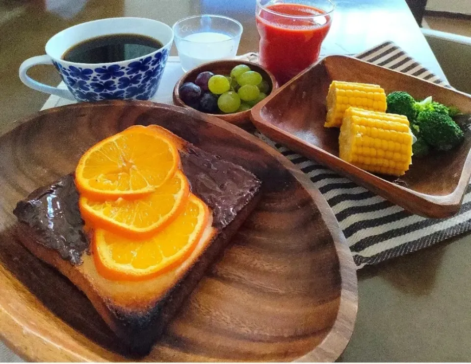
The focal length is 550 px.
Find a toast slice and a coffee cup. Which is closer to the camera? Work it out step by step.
Toast slice: at (160, 291), depth ≈ 33.8 cm
Coffee cup: at (105, 73), depth ≈ 42.4 cm
Depths: 33.8 < 42.4
Closer to the camera: toast slice
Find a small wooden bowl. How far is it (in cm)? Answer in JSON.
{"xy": [224, 70], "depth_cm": 49.7}
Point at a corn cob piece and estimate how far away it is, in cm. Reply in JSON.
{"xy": [376, 141], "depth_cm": 41.3}
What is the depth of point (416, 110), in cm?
45.3
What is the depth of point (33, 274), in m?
0.353
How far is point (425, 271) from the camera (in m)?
0.373
